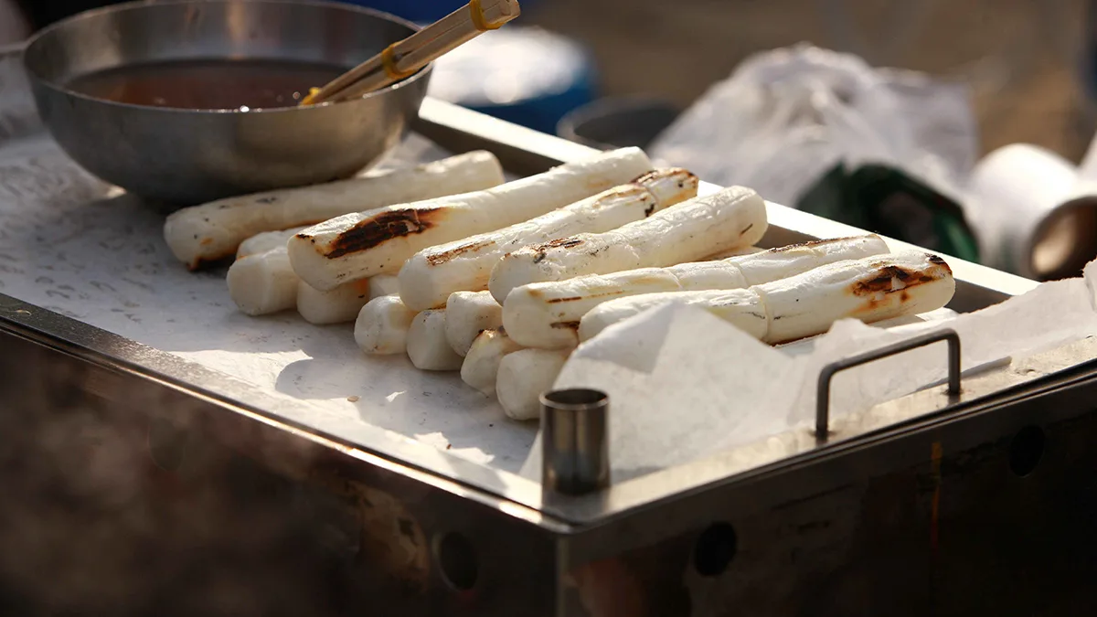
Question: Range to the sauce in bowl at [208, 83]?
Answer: approximately 1114 millimeters

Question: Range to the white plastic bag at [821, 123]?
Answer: approximately 1475 millimeters

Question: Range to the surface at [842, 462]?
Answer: approximately 836 millimeters

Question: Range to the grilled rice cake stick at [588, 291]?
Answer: approximately 882 millimeters

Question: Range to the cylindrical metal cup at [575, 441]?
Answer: approximately 792 millimeters

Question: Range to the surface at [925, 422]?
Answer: approximately 857 millimeters

